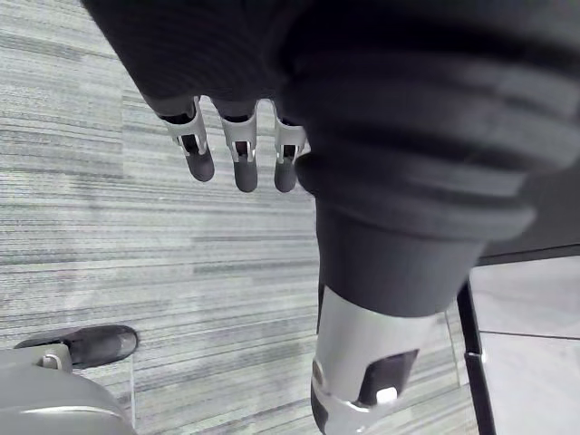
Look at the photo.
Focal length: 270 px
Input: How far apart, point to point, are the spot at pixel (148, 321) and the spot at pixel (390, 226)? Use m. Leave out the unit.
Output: 0.584
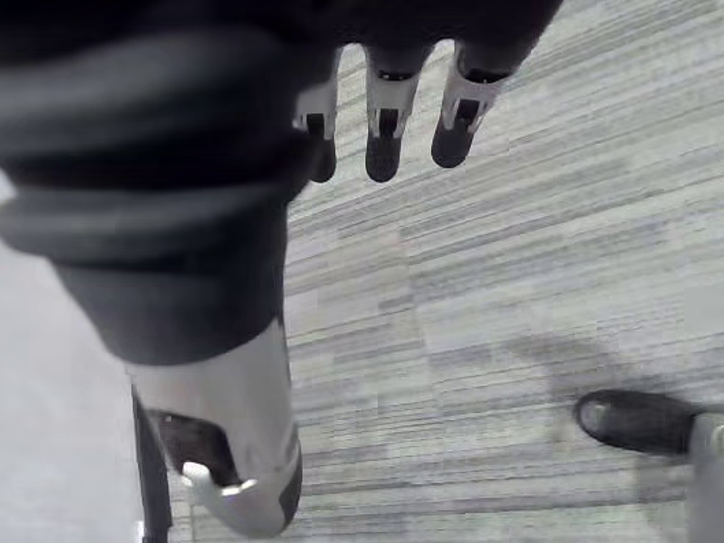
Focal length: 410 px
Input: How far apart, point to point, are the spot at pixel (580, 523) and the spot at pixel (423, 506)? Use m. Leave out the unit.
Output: 0.185
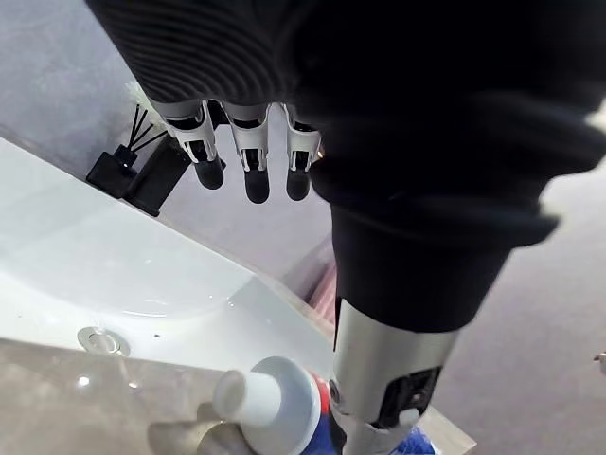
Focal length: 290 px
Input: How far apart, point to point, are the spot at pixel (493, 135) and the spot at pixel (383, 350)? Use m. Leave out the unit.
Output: 0.052
